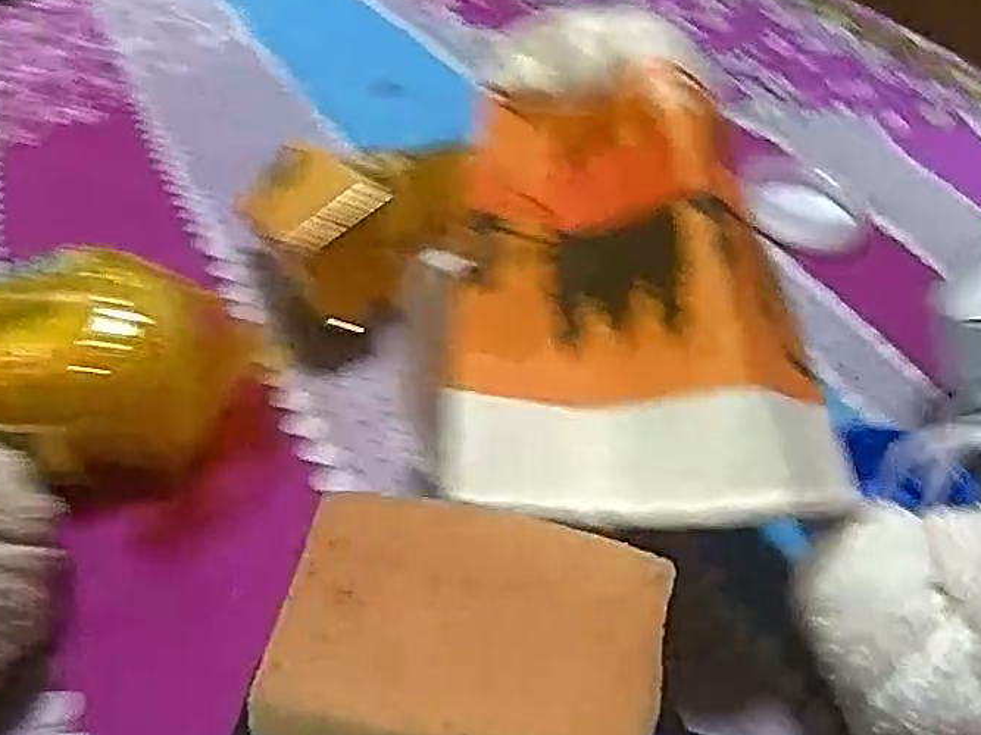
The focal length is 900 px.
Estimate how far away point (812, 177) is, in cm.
27.9
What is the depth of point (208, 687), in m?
0.15
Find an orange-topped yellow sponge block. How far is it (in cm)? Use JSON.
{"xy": [461, 682], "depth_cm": 9.6}
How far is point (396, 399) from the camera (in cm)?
19.8
